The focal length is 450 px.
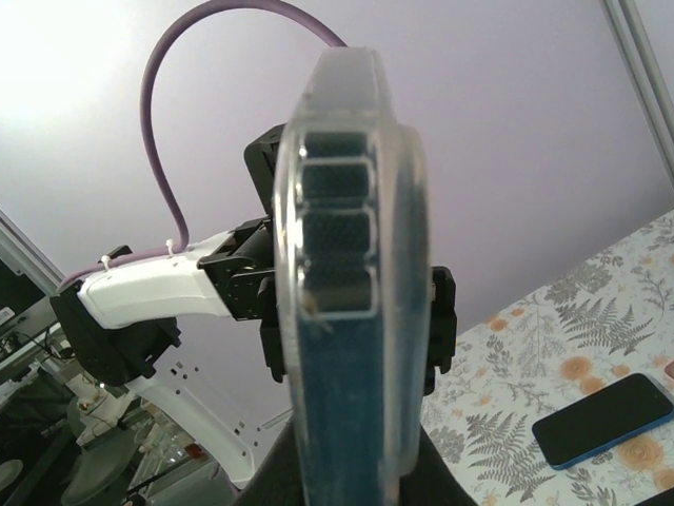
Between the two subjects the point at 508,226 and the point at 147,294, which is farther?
the point at 508,226

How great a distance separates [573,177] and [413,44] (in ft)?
1.179

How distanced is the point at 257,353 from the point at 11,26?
65.0cm

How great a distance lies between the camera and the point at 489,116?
29.04 inches

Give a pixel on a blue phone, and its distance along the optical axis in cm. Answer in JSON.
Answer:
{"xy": [610, 419], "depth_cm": 50.0}

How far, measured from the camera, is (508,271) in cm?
83.1

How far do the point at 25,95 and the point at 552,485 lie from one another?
35.32 inches

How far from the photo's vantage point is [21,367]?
3.115 ft

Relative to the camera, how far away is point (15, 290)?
34.91 inches

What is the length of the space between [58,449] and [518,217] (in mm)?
3640

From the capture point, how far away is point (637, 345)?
566mm

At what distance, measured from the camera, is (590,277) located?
72.4cm

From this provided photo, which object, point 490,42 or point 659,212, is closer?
point 490,42

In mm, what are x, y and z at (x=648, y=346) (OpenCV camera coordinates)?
(394, 118, 555)

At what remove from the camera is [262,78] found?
0.707 meters

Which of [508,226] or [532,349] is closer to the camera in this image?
[532,349]

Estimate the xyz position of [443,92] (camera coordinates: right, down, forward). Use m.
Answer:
(0.172, -0.258, 0.723)

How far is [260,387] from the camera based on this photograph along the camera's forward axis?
90.7 centimetres
